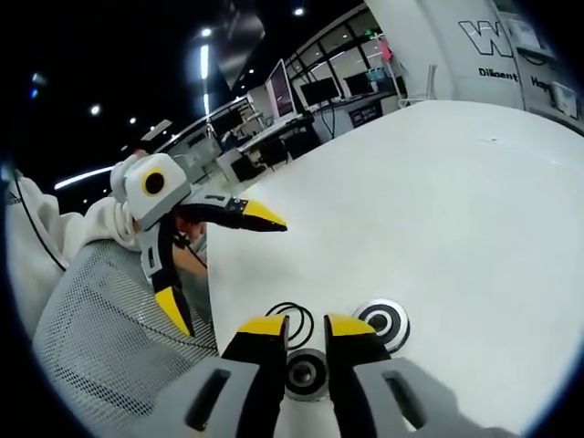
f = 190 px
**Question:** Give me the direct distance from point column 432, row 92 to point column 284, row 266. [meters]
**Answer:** About 2.022m.

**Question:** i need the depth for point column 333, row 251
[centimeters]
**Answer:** About 20.8cm.

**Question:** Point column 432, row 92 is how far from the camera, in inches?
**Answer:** About 45.8in.

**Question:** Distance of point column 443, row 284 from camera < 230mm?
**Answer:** Yep.

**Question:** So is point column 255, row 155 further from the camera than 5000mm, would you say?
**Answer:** Nope.

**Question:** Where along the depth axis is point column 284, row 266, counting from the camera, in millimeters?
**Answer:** About 221mm.

